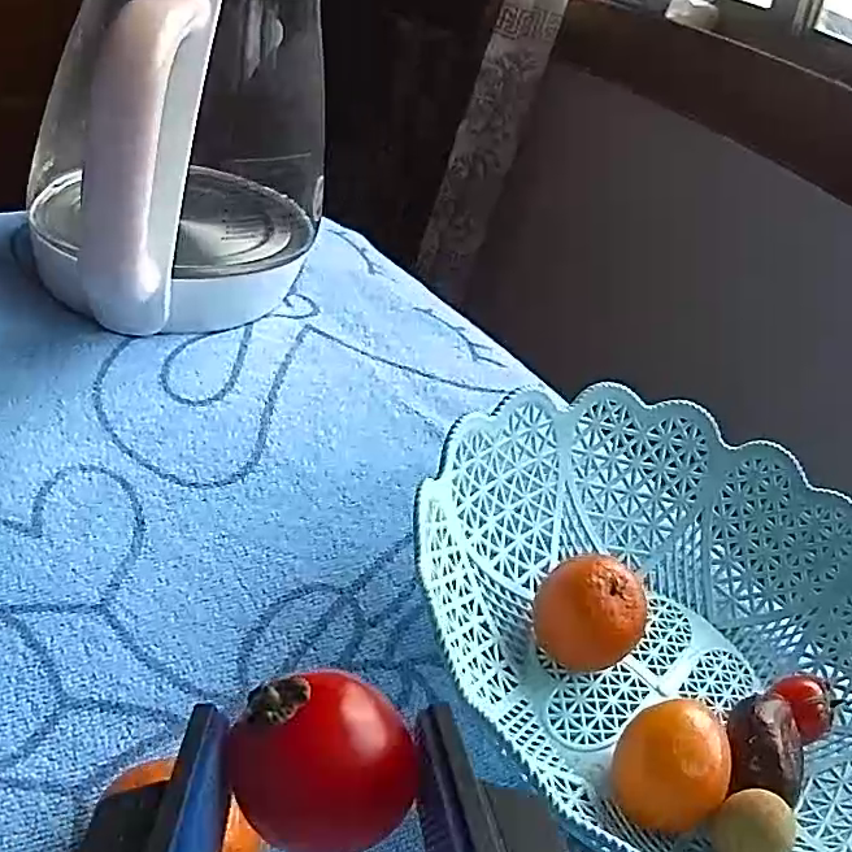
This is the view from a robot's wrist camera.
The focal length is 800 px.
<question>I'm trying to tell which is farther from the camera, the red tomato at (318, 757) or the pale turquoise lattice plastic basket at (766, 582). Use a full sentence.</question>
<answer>For the red tomato at (318, 757) versus the pale turquoise lattice plastic basket at (766, 582), the deeper object is the pale turquoise lattice plastic basket.</answer>
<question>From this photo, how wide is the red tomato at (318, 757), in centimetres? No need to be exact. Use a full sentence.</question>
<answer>To grasp the red tomato at (318, 757), the gripper must open about 3 cm.</answer>
